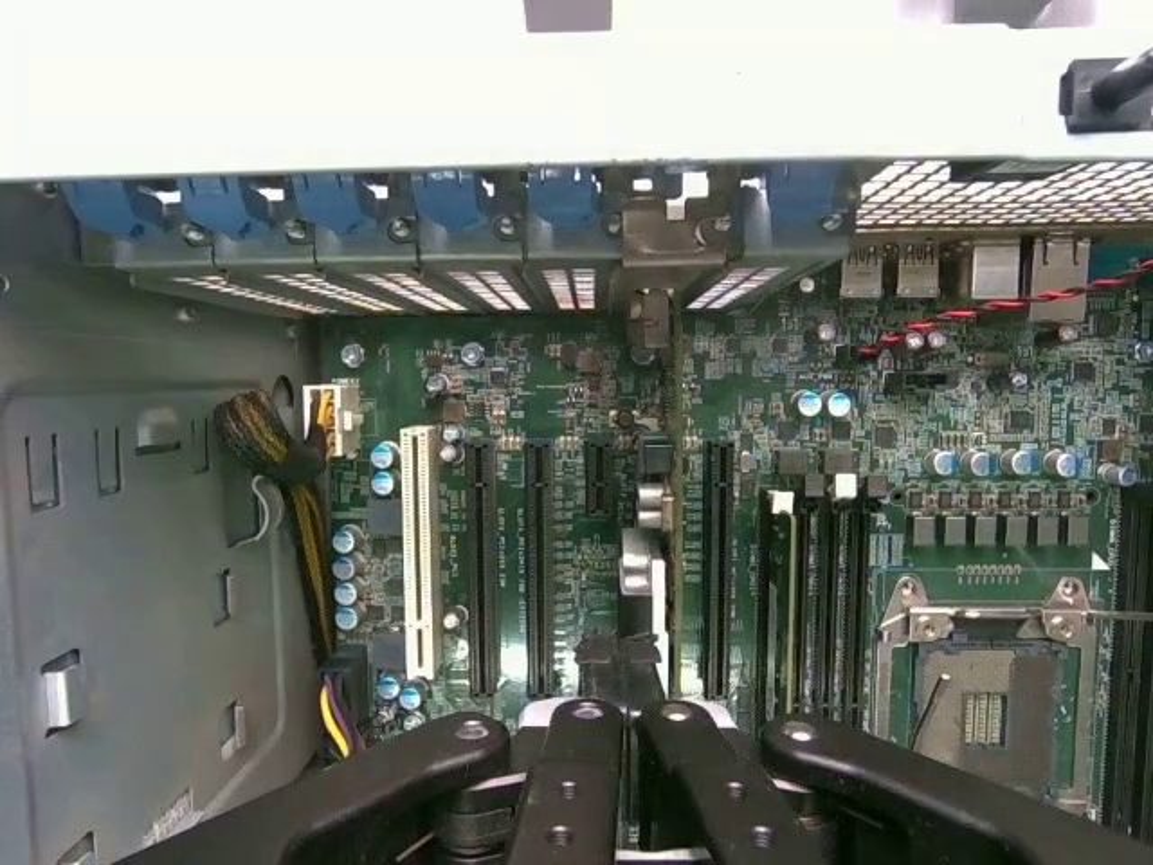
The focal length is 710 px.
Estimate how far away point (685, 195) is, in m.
0.13
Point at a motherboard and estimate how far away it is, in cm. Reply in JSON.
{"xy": [878, 539], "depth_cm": 24.7}
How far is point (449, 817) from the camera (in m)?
0.09
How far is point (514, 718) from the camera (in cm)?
25.3
